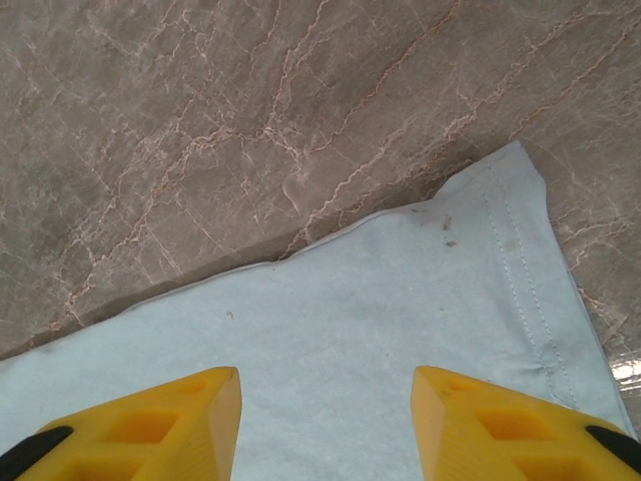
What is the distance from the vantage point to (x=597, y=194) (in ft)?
0.434

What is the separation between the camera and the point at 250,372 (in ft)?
0.594

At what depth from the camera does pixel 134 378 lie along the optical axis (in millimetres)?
201

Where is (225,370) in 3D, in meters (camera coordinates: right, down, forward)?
(-0.022, 0.029, 0.086)

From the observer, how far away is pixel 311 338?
170mm

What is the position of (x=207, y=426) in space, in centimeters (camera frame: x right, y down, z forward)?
(-2.1, 3.4, 7.0)

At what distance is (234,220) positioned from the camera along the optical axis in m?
0.170

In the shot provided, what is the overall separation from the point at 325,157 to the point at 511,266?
81 mm

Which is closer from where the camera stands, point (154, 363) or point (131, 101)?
point (131, 101)

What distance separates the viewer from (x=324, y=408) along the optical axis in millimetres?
174

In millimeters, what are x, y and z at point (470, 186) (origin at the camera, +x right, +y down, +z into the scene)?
(53, -18, 142)

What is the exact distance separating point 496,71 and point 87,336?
0.225m

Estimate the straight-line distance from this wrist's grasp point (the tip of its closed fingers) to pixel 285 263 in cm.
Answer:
7.9

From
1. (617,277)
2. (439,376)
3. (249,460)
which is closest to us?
(439,376)

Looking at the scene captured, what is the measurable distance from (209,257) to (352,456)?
11.0 cm

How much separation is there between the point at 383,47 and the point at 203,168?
0.088 metres

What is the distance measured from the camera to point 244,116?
16.1 centimetres

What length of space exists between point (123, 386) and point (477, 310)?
0.180 meters

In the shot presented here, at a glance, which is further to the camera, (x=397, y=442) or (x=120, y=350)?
(x=120, y=350)

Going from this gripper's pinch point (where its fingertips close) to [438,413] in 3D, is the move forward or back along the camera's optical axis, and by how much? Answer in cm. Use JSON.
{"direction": "back", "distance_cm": 1.9}

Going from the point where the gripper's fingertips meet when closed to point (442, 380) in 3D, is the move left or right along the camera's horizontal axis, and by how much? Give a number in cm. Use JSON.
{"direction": "right", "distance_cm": 2.4}

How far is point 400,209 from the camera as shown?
0.494 ft

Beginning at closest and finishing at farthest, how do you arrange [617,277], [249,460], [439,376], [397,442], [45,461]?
[45,461] < [439,376] < [617,277] < [397,442] < [249,460]

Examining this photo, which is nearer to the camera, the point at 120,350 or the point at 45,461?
the point at 45,461

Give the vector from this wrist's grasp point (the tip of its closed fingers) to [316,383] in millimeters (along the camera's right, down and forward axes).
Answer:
(-4, 29, 80)

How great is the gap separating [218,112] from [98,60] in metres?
0.065

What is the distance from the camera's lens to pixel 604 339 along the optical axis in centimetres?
13.9
